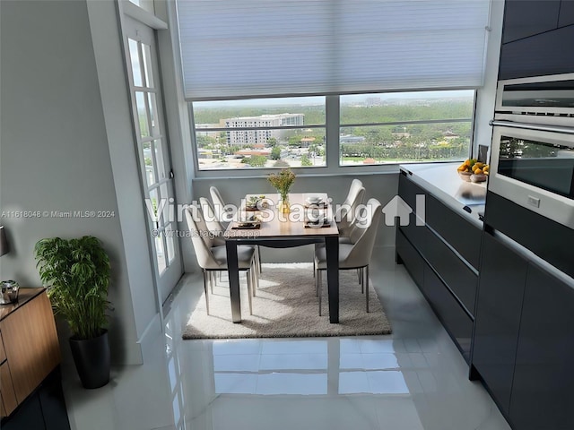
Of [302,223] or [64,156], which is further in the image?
[302,223]

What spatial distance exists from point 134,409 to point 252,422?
0.72 m

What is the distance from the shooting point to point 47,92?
2.39 meters

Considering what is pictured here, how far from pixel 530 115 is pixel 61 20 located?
2445 millimetres

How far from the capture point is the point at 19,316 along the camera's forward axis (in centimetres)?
225

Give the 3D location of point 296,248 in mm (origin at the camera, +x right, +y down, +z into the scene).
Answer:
(107, 383, 4711)

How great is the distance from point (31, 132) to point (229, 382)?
1946mm

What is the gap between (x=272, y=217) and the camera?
3.59 m

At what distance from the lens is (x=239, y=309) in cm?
333

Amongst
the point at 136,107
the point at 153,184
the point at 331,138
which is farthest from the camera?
the point at 331,138

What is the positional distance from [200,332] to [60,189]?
1.47 metres

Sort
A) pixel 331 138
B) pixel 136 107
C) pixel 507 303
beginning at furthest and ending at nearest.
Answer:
pixel 331 138 → pixel 136 107 → pixel 507 303

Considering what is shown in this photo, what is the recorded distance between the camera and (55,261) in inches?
94.0

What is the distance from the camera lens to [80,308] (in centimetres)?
252

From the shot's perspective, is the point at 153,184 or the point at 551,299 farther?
the point at 153,184

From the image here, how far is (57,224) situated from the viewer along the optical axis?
2568 millimetres

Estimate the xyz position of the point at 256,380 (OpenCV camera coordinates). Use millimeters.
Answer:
(-195, 1073, 2680)

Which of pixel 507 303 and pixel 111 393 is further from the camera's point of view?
pixel 111 393

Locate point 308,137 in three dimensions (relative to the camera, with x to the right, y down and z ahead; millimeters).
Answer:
(233, -857, 4562)

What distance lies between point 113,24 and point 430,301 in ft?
10.0

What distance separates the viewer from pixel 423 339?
307 centimetres

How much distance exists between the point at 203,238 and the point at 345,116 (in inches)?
84.5

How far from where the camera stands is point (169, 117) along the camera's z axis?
405cm
